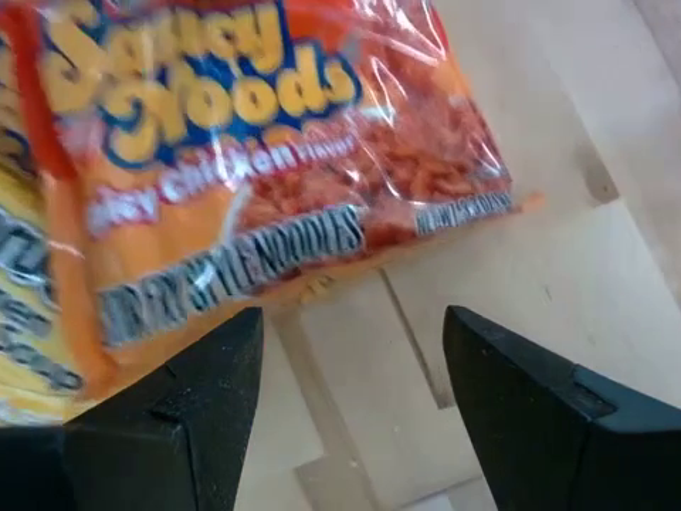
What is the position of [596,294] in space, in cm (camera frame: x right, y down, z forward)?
(8.8, 1.3, 16.3)

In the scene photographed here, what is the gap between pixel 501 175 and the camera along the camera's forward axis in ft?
0.472

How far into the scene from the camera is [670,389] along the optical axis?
157 mm

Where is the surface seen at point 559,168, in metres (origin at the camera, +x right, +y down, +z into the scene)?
(0.078, -0.031, 0.168)

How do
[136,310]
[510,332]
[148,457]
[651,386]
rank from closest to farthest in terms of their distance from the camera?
[148,457]
[510,332]
[136,310]
[651,386]

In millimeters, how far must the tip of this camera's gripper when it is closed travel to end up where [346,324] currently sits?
62

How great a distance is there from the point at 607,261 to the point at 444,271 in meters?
0.055

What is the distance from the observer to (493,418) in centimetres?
8.5

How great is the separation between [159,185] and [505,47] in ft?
0.443

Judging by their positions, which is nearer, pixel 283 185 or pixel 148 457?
pixel 148 457

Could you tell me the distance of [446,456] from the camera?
16.3cm

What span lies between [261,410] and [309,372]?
0.076 feet

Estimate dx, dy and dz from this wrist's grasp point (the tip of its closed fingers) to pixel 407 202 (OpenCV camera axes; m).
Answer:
(0.013, -0.033, 0.022)

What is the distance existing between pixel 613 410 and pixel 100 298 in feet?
0.372

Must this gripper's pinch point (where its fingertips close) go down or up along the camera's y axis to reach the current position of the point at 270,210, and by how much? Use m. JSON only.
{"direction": "up", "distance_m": 0.030}

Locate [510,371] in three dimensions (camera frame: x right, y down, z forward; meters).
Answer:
(0.028, 0.019, 0.078)

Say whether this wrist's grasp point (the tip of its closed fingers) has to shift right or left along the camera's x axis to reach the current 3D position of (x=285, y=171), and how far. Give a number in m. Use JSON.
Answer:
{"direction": "left", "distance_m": 0.020}

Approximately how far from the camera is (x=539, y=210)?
0.167 meters

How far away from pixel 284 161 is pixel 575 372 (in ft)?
0.279

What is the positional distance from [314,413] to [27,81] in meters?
0.138

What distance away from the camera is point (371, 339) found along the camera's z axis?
0.169 metres

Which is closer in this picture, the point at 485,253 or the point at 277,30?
the point at 277,30

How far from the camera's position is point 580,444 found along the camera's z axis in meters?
0.062

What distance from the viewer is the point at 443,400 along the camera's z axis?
0.165m

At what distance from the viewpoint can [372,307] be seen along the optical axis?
0.559 feet

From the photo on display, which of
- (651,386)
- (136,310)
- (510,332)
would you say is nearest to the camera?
(510,332)

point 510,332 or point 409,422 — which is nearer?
point 510,332
